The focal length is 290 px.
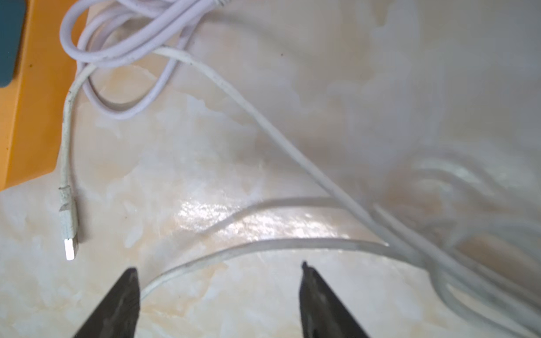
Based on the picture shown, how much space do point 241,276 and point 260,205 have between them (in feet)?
0.12

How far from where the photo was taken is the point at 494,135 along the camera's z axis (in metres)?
0.11

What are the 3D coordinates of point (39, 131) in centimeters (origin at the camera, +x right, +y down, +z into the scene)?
(-11.8, -1.7, 13.1)

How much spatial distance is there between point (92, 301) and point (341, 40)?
0.656 feet

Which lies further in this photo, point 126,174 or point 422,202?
point 126,174

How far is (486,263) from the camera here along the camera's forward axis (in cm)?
12.4

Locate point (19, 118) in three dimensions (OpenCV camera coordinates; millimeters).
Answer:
(-117, -21, 117)

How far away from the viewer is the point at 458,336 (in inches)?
5.33

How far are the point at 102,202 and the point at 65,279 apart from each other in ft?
0.23

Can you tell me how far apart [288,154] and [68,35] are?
10.1 centimetres

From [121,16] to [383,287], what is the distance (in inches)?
6.25

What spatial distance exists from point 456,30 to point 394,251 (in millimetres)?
77

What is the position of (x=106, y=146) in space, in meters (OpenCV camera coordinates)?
(-0.089, -0.011, 0.146)

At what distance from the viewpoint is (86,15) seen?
0.409 ft

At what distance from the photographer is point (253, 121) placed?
0.12 m

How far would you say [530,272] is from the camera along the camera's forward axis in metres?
0.12

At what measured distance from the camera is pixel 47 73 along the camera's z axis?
0.12 m

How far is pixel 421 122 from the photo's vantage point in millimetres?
114

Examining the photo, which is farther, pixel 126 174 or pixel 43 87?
pixel 126 174

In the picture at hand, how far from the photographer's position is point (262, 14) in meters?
0.11
